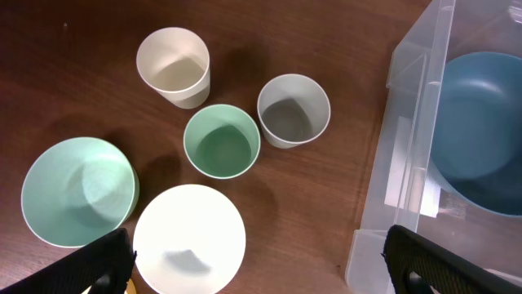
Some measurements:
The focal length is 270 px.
> Sideways and up-down adjustment to point the claw at the cup @ (173,58)?
110 millimeters to the left / 27 millimeters up
> What's the left-right separation from the fingertips to the green bowl @ (80,189)?
228 millimeters to the left
